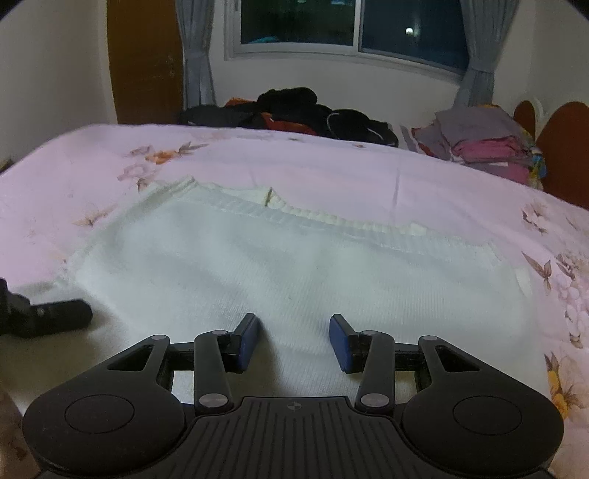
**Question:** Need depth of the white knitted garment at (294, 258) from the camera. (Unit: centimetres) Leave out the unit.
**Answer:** 19

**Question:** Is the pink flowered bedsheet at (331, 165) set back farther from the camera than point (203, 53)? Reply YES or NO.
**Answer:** NO

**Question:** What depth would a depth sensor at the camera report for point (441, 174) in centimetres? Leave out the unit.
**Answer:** 33

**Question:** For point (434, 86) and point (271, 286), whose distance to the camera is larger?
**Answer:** point (434, 86)

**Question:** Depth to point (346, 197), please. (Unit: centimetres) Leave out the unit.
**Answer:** 27

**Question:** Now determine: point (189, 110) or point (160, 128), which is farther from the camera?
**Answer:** point (189, 110)

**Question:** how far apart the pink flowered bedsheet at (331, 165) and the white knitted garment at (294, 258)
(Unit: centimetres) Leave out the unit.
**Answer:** 18

